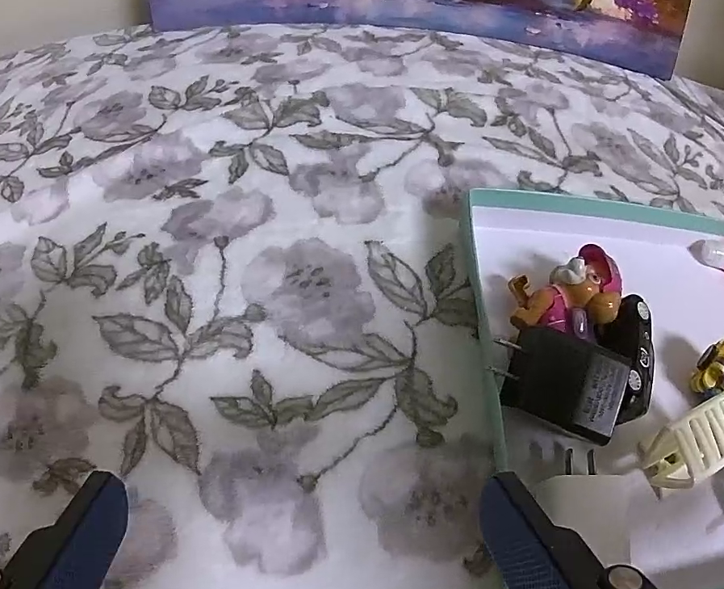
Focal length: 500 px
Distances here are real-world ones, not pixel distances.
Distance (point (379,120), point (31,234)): 25.9 cm.
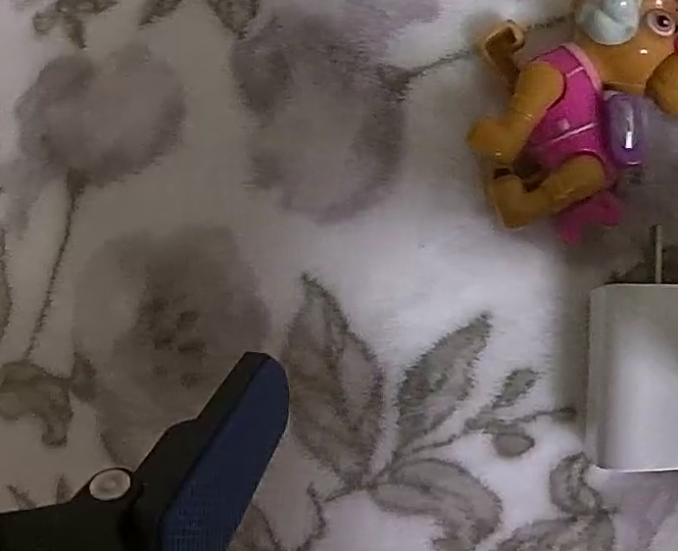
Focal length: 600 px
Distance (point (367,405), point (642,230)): 8.4 cm.
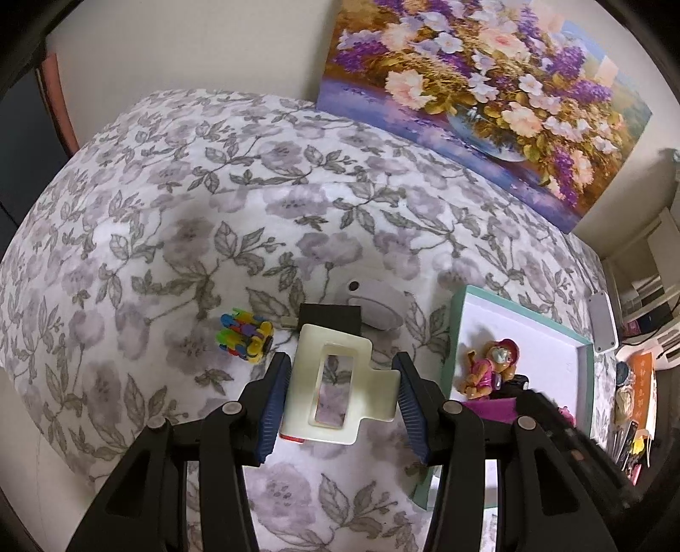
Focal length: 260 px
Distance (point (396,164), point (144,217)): 36.4 cm.
